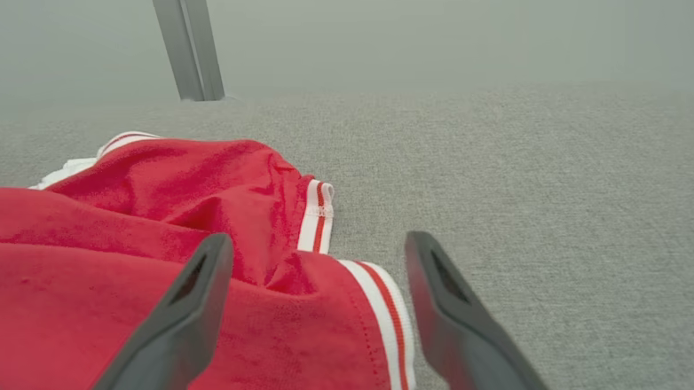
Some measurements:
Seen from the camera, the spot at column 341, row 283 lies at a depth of 0.140 m.
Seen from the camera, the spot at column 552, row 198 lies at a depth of 0.259 m.
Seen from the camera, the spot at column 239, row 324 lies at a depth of 0.131 m.
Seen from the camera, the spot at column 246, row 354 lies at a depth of 0.130 m.
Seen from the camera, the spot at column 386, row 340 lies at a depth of 0.134 m.
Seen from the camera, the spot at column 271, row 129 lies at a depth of 0.332 m.
